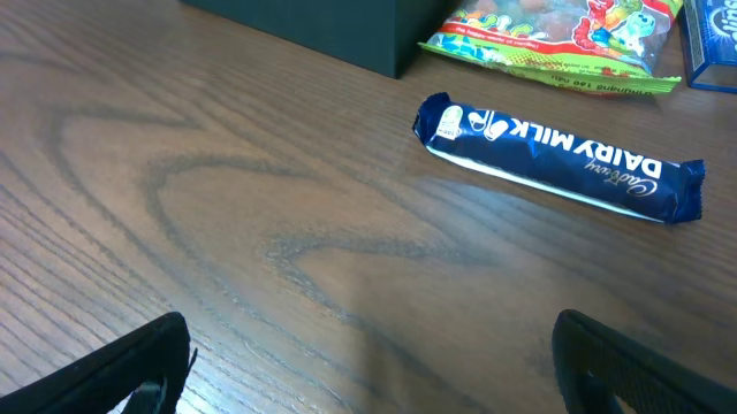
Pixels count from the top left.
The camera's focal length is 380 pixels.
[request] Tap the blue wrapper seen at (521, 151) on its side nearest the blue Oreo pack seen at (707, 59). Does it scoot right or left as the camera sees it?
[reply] left
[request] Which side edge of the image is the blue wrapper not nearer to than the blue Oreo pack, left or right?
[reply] right
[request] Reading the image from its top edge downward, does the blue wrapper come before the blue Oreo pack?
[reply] no
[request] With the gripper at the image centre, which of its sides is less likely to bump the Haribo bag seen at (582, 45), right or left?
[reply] left
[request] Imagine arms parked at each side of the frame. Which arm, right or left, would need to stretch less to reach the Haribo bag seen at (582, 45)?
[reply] right
